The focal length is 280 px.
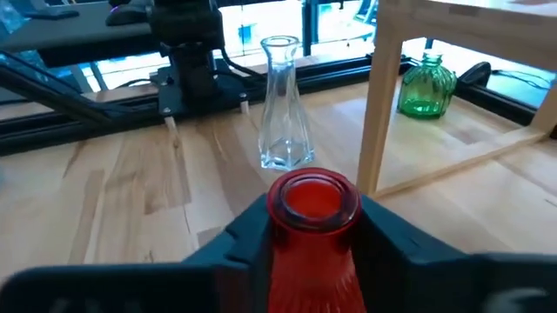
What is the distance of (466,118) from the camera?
0.375 m

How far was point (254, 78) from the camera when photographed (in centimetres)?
46.3

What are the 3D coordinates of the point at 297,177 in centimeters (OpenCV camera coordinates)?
(0.5, 0.7, 10.0)

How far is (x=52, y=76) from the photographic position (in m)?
0.392

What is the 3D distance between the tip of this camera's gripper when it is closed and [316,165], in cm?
20.1

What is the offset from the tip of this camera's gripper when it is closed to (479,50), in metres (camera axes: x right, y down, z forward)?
(0.079, -0.067, 0.018)

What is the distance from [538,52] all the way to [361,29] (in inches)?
141.81

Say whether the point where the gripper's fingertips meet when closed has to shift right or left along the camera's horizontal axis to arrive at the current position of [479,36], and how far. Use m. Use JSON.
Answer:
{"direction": "right", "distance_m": 0.078}

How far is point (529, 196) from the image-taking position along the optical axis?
25.5 cm

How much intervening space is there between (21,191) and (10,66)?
0.489 feet

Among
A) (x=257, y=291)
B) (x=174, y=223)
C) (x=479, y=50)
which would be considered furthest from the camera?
(x=174, y=223)

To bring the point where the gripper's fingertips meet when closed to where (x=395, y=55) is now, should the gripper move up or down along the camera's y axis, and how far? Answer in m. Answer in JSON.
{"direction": "up", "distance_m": 0.086}

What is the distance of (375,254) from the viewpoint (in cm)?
7.3

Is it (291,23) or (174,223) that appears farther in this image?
(291,23)

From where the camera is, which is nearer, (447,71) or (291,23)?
(447,71)

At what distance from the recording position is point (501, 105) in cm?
37.3

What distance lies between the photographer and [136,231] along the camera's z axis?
0.245 m

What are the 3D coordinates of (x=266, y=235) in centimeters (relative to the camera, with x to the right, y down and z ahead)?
(-0.5, 2.1, 7.6)

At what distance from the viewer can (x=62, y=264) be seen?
223 mm

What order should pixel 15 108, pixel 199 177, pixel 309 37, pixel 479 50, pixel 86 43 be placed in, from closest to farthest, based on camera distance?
1. pixel 479 50
2. pixel 199 177
3. pixel 15 108
4. pixel 86 43
5. pixel 309 37

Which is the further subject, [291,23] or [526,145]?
[291,23]

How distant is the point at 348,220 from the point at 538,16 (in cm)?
10.6

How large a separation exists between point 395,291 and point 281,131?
9.42 inches

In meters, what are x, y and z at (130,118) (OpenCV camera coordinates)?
(-0.212, -0.053, 0.388)

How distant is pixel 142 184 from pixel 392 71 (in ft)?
0.862

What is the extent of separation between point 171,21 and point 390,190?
31.1 centimetres

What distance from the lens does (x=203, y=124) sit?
39.9cm
